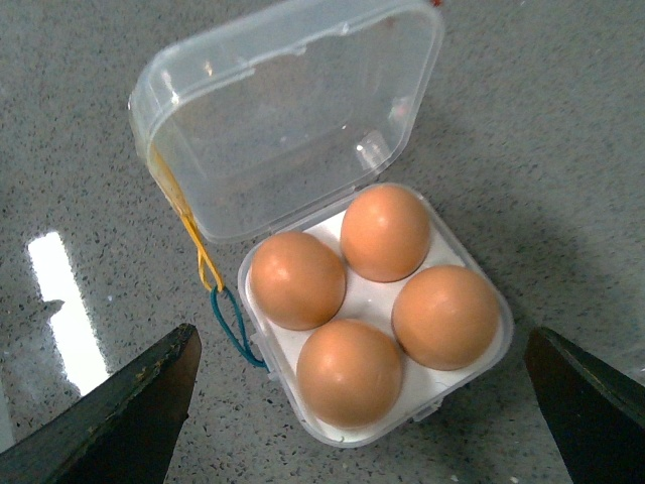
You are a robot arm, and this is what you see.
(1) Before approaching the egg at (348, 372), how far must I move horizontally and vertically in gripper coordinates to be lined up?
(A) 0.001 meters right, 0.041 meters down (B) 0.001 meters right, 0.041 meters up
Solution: A
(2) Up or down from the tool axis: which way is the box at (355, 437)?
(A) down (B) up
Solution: A
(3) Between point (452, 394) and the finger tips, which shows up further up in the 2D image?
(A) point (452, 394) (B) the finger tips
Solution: B
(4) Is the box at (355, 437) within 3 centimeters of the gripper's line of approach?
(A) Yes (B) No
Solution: B
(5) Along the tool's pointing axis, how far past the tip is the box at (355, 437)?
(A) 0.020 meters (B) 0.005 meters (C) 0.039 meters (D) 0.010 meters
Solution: A
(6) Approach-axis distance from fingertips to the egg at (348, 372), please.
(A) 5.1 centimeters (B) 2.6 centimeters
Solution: B
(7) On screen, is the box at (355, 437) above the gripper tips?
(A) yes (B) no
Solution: B
